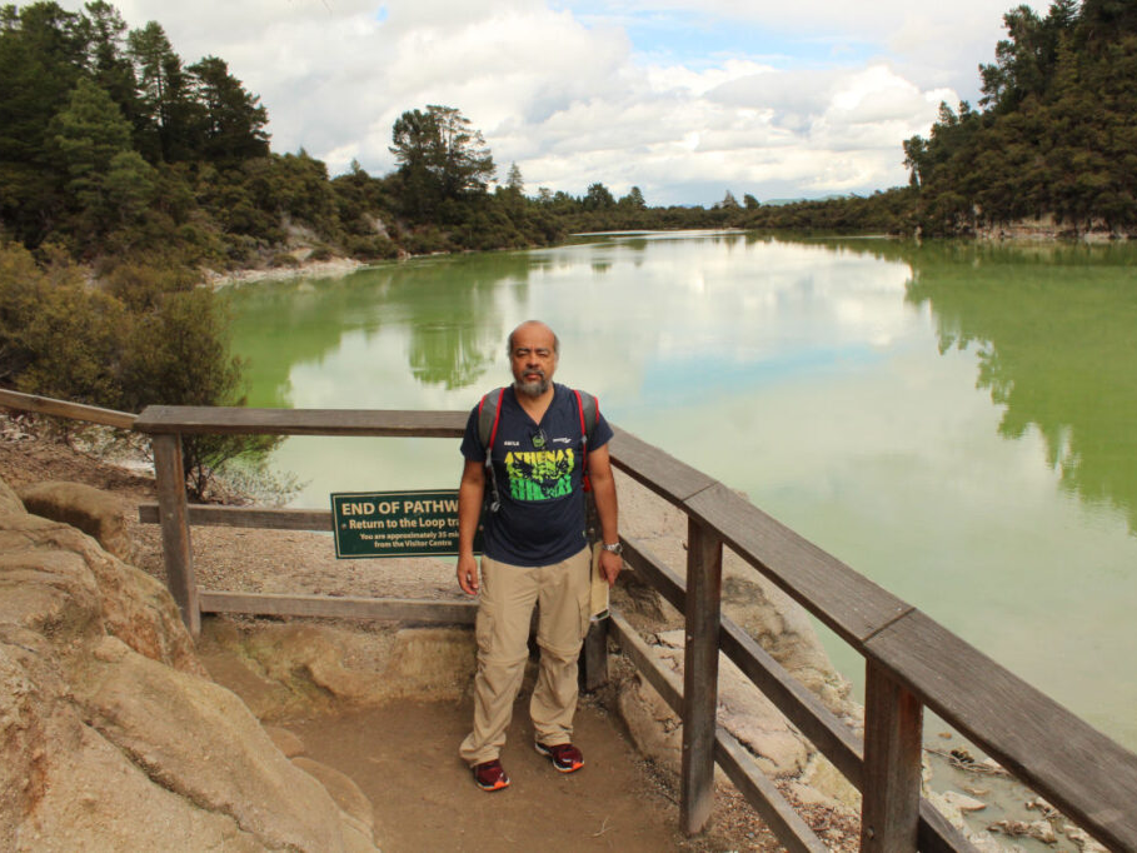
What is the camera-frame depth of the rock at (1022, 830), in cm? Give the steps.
Opposite edges: (988, 826), (1057, 841)
Actual span across the line of sight ≈ 33.3 cm
Apparent span = √((1057 - 988)² + (841 - 826)²) = 71 px
Focal length ≈ 920 px
Distance = focal length · actual span / apparent span = 920 · 33.3 / 71 = 431.5 cm
